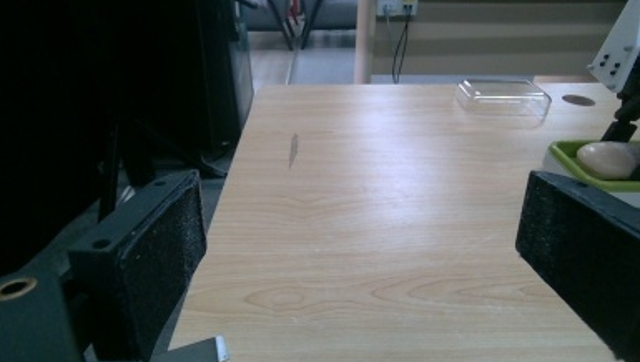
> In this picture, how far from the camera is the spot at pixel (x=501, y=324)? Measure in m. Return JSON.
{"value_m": 0.26}
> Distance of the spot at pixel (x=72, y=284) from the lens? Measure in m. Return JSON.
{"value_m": 0.06}
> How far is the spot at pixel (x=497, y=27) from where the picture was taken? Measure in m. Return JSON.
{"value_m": 1.50}
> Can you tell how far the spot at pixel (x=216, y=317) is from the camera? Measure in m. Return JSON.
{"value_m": 0.27}
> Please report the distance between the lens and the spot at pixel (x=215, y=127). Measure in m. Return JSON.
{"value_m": 1.51}
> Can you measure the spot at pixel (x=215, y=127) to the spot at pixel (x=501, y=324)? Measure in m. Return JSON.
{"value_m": 1.42}
